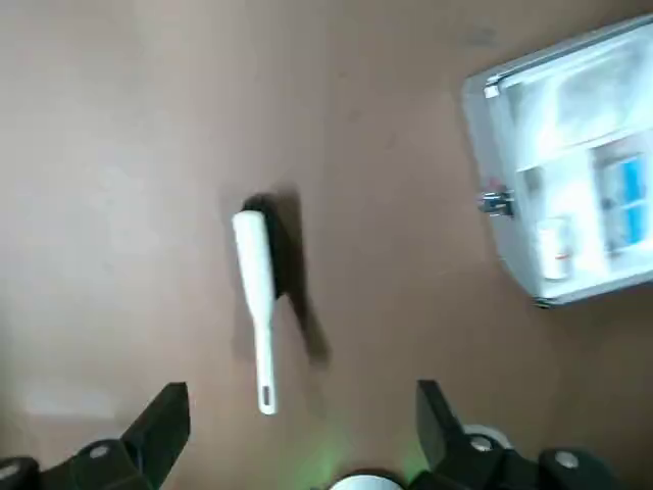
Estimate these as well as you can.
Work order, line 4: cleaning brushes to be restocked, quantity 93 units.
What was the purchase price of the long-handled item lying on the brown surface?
Cannot be determined

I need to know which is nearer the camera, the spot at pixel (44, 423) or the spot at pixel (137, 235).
the spot at pixel (137, 235)

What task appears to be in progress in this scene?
The gripper appears to be positioned over a surface, possibly to pick up an item lying there.

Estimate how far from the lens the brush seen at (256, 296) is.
51.9cm

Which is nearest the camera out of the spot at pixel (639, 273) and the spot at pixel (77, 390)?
the spot at pixel (639, 273)

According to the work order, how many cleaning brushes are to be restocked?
The work order specifies 93 units.

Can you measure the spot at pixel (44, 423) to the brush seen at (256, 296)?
49.6cm

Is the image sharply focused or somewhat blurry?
Somewhat blurry

